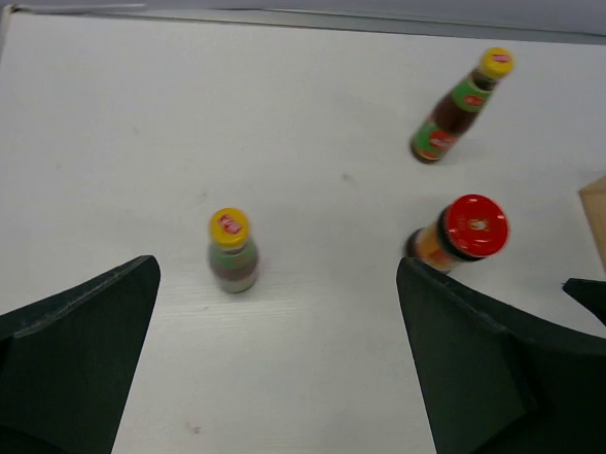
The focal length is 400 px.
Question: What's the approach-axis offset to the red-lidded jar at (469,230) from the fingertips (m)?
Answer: Close to 0.159m.

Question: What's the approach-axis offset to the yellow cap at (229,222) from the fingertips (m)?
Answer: Close to 0.116m.

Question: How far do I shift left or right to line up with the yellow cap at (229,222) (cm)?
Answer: It comes to 4.4cm to the left.

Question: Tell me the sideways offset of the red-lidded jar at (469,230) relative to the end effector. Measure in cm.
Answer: It comes to 17.7cm to the right.

